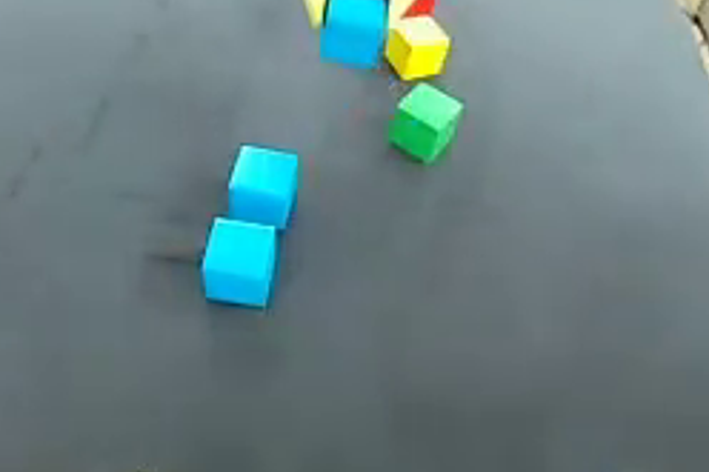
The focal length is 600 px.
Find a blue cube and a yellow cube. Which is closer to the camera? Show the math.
Blue cube: at (238, 256), depth ≈ 27.9 cm
Yellow cube: at (415, 41), depth ≈ 37.6 cm
Comparison: 27.9 < 37.6
Answer: blue cube
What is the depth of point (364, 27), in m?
0.291
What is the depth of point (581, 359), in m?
0.309
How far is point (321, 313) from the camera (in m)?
0.302
